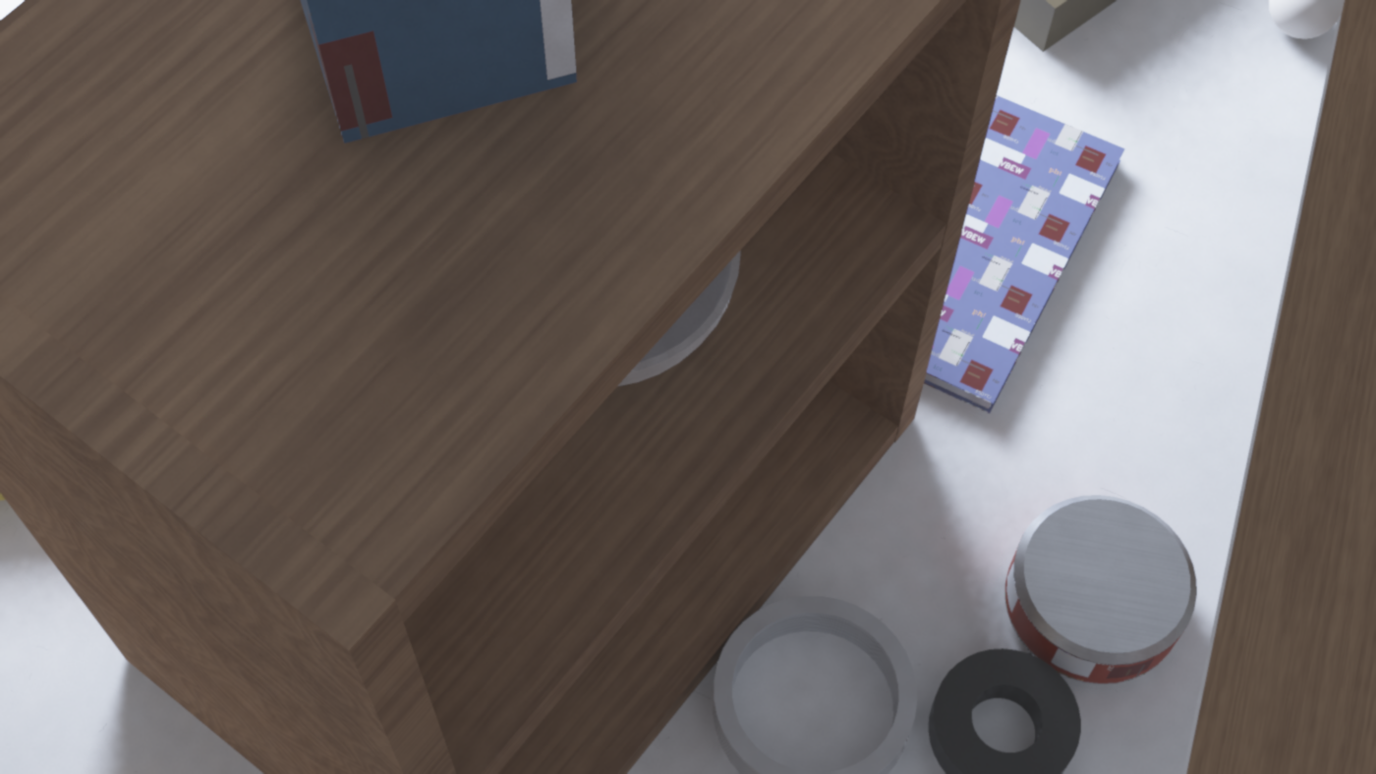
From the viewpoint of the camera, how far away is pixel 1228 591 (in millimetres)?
1701

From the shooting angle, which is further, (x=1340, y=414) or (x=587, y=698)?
(x=1340, y=414)

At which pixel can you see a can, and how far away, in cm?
(1100, 588), 84.8 cm

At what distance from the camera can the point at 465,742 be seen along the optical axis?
643 millimetres

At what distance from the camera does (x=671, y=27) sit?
56.6cm

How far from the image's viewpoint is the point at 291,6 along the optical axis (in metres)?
0.569

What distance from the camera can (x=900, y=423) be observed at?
90.6 centimetres

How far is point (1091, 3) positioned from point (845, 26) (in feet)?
1.687

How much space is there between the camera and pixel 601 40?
564 mm

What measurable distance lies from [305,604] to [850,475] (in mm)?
456

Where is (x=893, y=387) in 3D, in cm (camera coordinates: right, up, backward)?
(9.9, 0.0, -88.0)

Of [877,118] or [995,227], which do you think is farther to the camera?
[995,227]

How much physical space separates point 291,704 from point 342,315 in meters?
0.162

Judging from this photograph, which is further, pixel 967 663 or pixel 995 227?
pixel 995 227

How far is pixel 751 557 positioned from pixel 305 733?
0.286m

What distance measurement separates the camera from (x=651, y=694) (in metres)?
0.840

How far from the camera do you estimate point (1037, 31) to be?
1.034m

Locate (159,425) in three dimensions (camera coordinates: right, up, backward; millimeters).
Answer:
(-143, -11, -499)
